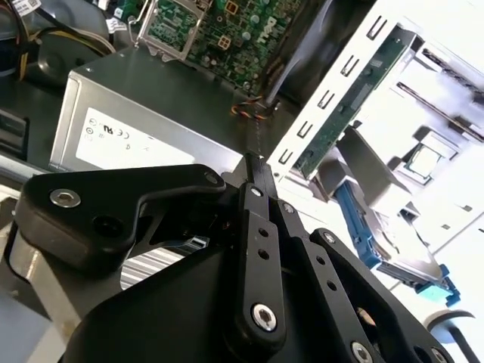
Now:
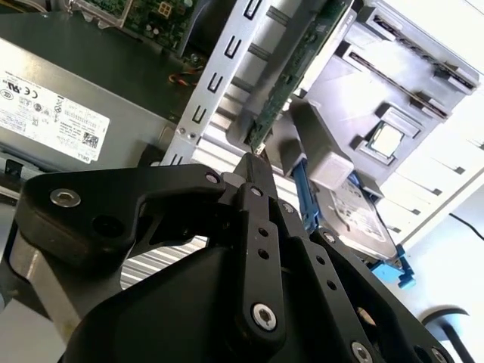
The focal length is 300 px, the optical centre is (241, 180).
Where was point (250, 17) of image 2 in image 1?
[346, 74]
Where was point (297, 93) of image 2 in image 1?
[351, 123]
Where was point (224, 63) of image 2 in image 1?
[316, 113]
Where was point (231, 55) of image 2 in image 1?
[323, 106]
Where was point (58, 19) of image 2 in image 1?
[129, 56]
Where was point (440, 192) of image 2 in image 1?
[470, 208]
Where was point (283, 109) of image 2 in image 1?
[338, 138]
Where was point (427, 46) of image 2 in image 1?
[472, 76]
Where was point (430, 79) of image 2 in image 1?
[469, 105]
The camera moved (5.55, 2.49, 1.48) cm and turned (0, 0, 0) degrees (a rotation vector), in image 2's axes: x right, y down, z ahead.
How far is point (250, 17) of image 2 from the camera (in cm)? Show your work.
Same point in image 1: (346, 74)
Lens distortion: small
With the camera's turn undone = (346, 74) rotated by (0, 0, 0) degrees = (346, 74)
Shift in x = 346 − 250 = 96 px
Pixels from centre = 346 − 241 = 105 px
Depth = (focal length × move right − pixels from centre × move ahead) / shift = (300 × 5.55 − 105 × 1.48) / 96 = (1665 − 155.4) / 96 = 1509.6 / 96 = 15.7 cm
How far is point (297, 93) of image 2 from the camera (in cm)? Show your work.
Same point in image 1: (351, 123)
Lens distortion: small
With the camera's turn undone = (351, 123) rotated by (0, 0, 0) degrees = (351, 123)
Shift in x = 351 − 297 = 54 px
Pixels from centre = 351 − 241 = 110 px
Depth = (focal length × move right − pixels from centre × move ahead) / shift = (300 × 5.55 − 110 × 1.48) / 54 = (1665 − 162.8) / 54 = 1502.2 / 54 = 27.8 cm
